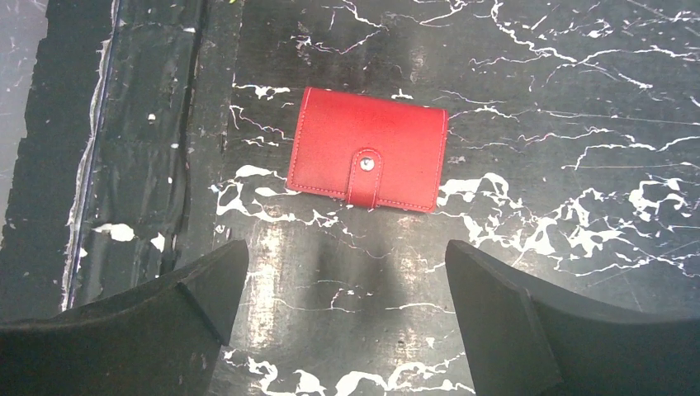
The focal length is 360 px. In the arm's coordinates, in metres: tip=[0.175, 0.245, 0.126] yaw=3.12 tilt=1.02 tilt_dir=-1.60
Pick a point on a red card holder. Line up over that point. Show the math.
Red card holder: at (368, 152)
Where the gripper would land: (344, 251)
Offset right in the picture ~ 0.017 m
Offset up in the picture ~ 0.067 m
Picture right, in the arm's axes = (cos(yaw), sin(yaw)) = (cos(3.12), sin(3.12)) = (-1.000, 0.022)
Picture up, in the arm's axes = (-sin(yaw), cos(yaw)) = (-0.022, -1.000)
Move = offset right * picture right + offset up * picture up = 0.017 * (-1.000, 0.022) + 0.067 * (-0.022, -1.000) = (-0.018, -0.067) m
Goal = tip + move = (0.175, 0.245) + (-0.018, -0.067) = (0.157, 0.178) m
Distance to move = sqrt((-0.018)**2 + (-0.067)**2) = 0.069 m
Lined up before moving (within 0.02 m)? 0.069 >= 0.02, so no
